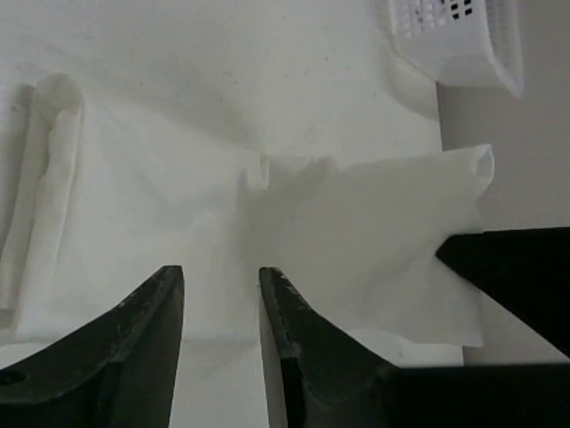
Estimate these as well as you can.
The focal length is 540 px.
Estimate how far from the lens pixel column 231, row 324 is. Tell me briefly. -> Depth: 334 millimeters.
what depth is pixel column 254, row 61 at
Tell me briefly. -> I'd estimate 382 millimeters.
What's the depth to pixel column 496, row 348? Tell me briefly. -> Roughly 779 millimeters.
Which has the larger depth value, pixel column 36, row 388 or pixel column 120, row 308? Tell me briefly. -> Pixel column 120, row 308, I'd say.
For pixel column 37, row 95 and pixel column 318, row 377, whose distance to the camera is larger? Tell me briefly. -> Pixel column 37, row 95 is more distant.
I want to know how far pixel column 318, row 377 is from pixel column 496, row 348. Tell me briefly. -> They're about 782 millimeters apart.
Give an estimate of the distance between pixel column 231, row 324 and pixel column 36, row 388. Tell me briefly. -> Roughly 273 millimeters in a straight line.
